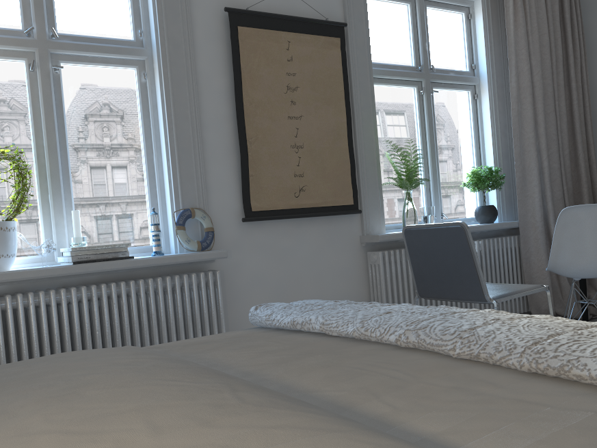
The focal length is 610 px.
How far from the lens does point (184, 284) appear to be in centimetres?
294

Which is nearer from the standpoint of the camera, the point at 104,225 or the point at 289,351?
the point at 289,351

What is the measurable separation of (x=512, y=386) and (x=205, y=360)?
0.68 m

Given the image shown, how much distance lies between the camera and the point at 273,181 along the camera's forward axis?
11.0 feet

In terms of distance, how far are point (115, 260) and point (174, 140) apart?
70cm

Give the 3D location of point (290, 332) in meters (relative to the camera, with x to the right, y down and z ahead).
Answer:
(-0.02, 0.29, 1.58)

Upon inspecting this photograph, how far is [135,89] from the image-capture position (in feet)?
10.3

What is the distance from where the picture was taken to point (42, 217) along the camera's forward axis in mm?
2850

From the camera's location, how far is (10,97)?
9.29 feet

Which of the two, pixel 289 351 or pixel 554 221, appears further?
pixel 554 221

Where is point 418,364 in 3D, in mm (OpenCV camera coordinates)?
(214, 250, 1065)

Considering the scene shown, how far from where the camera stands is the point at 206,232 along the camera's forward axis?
3097mm

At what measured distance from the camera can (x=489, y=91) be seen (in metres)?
4.34

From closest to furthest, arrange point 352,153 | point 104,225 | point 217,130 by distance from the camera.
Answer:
point 104,225 → point 217,130 → point 352,153

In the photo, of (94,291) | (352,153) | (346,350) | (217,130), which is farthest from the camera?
(352,153)

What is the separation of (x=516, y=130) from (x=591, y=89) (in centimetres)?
96

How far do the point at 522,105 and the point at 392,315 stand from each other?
3303 millimetres

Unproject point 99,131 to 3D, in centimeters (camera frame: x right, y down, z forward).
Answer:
(-99, -46, 303)

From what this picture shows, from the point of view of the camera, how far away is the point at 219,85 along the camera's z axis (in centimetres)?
325

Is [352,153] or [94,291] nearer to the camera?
[94,291]

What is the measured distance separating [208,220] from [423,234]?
42.9 inches

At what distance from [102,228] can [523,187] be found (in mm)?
2777

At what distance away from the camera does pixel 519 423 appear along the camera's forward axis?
76cm
